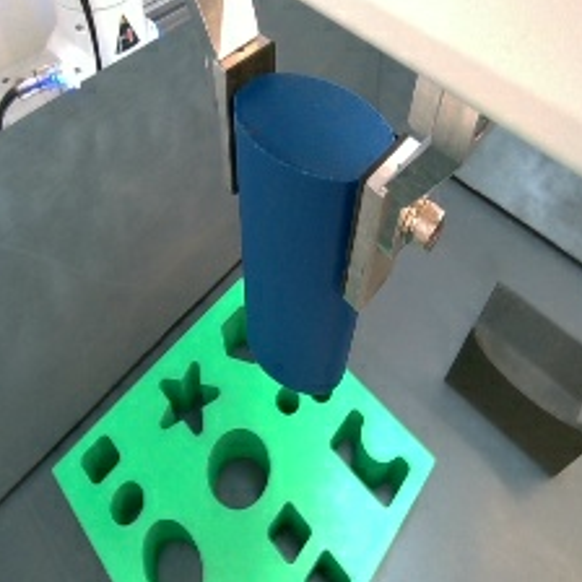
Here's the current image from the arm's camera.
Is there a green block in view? Yep
